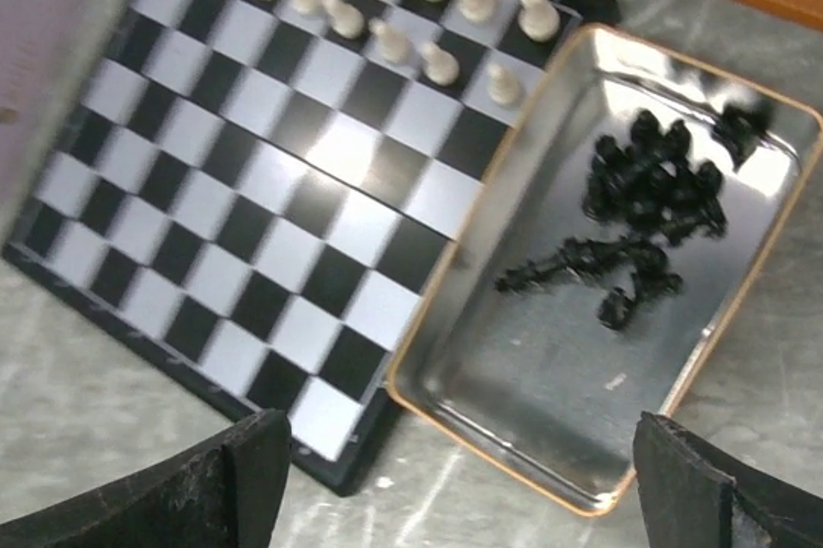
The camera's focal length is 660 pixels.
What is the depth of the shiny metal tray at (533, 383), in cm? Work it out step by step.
Real size ≈ 12.8 cm
Edge pixels: (483, 190), (723, 327)
Apparent size = √((723 − 483)² + (327 − 190)²) = 276 px
Depth = focal length × real size / apparent size = 660 × 12.8 / 276 = 30.6 cm
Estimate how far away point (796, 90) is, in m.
0.31
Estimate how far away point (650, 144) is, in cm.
31.7
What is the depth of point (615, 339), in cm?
32.2
